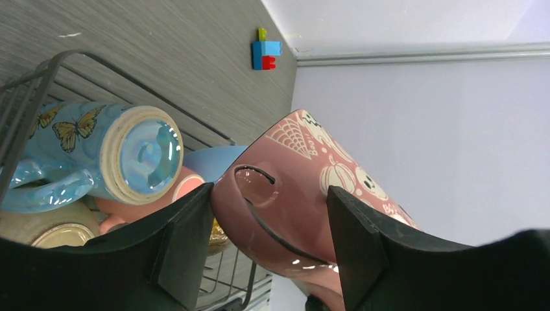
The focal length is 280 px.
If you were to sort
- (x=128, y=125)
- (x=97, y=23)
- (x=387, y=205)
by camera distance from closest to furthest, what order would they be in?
(x=387, y=205), (x=128, y=125), (x=97, y=23)

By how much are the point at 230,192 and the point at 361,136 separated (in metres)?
0.803

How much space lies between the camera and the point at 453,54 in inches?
31.89

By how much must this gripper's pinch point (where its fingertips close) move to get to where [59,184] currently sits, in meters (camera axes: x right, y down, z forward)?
(-0.144, 0.001, 0.040)

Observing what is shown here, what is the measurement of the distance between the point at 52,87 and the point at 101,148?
0.496ft

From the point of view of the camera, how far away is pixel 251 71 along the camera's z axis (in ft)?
2.190

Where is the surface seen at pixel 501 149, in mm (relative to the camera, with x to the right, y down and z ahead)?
(600, -16, 734)

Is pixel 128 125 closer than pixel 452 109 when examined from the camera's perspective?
Yes

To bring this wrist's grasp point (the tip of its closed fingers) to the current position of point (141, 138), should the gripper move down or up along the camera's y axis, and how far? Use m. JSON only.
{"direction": "up", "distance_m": 0.032}

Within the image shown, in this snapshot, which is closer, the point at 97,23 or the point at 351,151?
the point at 97,23

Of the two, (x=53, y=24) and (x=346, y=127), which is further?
(x=346, y=127)

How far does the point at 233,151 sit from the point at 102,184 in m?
0.158

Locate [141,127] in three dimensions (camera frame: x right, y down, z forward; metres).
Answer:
(-0.105, -0.023, 0.218)

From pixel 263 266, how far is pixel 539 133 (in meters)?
0.909

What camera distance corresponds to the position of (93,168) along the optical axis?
0.199 m

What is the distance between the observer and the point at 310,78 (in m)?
0.969

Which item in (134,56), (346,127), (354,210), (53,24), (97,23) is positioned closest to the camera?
(354,210)

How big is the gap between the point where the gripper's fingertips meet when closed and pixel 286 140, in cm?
3.1

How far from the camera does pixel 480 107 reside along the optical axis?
769mm

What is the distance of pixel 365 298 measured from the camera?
88mm

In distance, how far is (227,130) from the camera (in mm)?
590

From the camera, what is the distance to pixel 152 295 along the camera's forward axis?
0.243ft

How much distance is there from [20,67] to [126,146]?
0.507ft

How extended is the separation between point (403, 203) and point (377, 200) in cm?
70.1

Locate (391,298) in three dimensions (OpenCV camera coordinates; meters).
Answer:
(0.029, 0.035, 0.069)

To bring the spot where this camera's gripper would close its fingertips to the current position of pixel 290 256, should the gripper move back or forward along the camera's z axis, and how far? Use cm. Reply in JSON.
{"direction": "back", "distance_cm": 3.0}

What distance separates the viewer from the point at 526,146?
0.716 metres
